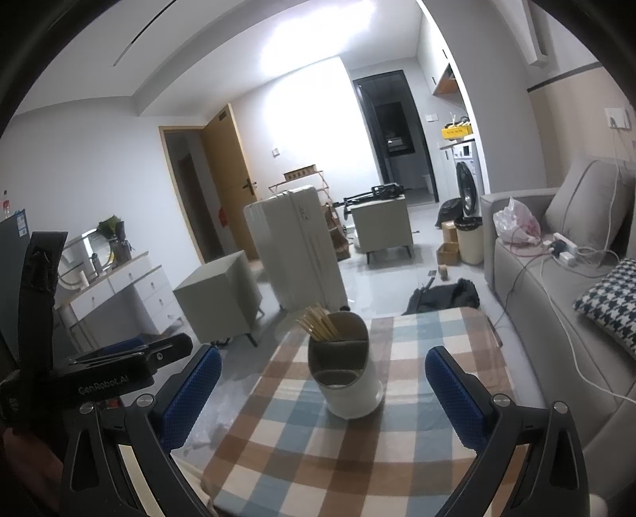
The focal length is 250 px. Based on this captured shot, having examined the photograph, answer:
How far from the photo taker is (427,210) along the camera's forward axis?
314.7cm

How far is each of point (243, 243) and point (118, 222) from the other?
1.940 meters

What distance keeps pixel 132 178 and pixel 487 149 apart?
3.076 metres

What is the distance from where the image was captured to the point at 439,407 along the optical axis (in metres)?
0.366

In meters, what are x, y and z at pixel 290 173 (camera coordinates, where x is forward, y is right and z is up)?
(2.646, -0.393, 1.199)

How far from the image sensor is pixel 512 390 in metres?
0.321

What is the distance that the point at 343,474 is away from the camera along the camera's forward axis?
30.1 cm

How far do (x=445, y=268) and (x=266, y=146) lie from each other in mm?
2675

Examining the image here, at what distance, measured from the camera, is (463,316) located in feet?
1.867

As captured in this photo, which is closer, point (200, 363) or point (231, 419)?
point (200, 363)

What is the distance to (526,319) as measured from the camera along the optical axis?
644 mm

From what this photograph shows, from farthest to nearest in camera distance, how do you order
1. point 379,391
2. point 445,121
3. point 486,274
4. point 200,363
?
point 445,121 → point 486,274 → point 379,391 → point 200,363

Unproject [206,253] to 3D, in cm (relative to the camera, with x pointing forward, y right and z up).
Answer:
(382.0, -200.4, 39.4)

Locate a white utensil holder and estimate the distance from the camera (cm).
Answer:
[354,390], 36.8 cm

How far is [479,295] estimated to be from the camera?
44.60 inches

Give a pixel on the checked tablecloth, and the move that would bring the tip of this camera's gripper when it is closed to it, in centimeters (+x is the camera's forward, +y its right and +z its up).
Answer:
[418, 438], offset (19.6, 15.7, -23.6)

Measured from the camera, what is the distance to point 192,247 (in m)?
2.554

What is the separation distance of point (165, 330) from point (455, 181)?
138.17 inches

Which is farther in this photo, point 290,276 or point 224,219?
point 224,219
